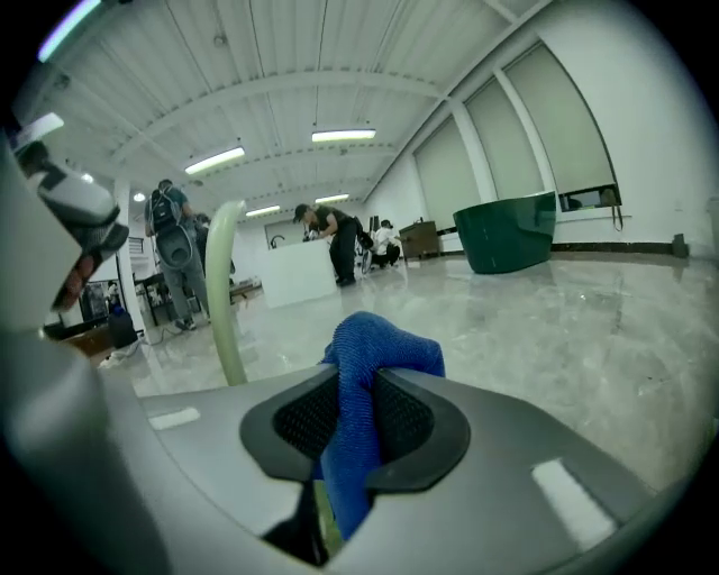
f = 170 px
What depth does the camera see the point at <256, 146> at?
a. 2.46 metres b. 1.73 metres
a.
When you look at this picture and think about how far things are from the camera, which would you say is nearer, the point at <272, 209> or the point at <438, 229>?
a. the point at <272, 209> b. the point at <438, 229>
b.
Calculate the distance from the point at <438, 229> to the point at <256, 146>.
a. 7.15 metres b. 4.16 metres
b.
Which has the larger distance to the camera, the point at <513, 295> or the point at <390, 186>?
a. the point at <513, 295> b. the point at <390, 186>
b.
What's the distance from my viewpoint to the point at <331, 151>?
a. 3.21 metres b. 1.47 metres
a.
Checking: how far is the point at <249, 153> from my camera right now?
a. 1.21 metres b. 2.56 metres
b.
